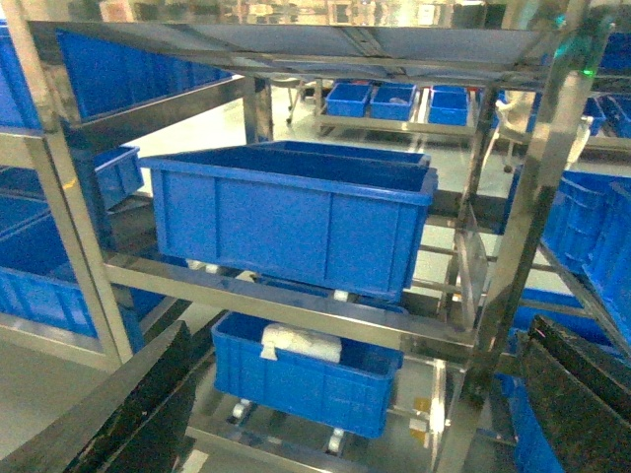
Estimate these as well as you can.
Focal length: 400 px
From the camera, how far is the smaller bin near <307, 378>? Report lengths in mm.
About 860 mm.
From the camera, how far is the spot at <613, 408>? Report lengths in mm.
About 72 mm.
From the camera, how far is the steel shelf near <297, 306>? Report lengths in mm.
About 597 mm.
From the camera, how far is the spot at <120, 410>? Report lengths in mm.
About 72 mm.
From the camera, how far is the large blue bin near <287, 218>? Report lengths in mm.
About 609 mm.
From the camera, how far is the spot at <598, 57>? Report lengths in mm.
About 340 mm.
